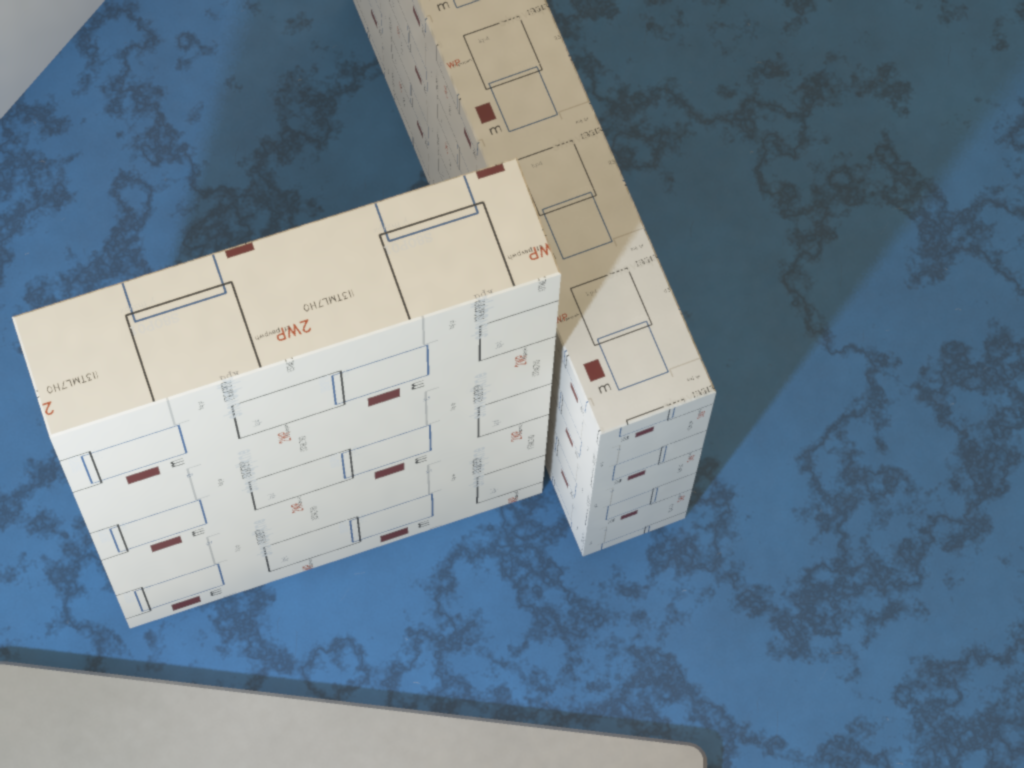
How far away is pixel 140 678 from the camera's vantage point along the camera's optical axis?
4.589 feet

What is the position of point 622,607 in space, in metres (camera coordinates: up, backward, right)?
(-0.104, -1.424, 0.051)

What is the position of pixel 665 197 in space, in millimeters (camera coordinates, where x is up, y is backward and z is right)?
(91, -1490, 75)

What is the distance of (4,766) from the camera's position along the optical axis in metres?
1.38

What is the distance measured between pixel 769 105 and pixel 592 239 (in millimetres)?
256

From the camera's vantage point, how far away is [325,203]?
1.49m

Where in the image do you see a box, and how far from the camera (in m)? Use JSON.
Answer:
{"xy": [305, 391], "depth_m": 1.191}

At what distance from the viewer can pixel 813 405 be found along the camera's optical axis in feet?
4.78

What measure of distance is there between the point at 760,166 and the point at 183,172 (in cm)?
28.1

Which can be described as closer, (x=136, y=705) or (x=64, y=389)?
(x=64, y=389)

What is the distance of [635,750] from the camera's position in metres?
1.39

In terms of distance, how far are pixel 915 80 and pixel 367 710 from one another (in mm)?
416

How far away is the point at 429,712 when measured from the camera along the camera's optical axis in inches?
54.95

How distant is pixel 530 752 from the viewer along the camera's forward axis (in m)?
1.39

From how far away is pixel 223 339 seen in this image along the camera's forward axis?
1.15m

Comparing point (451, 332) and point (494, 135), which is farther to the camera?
point (494, 135)

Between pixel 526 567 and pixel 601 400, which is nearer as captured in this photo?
pixel 601 400

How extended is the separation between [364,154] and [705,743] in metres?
0.33
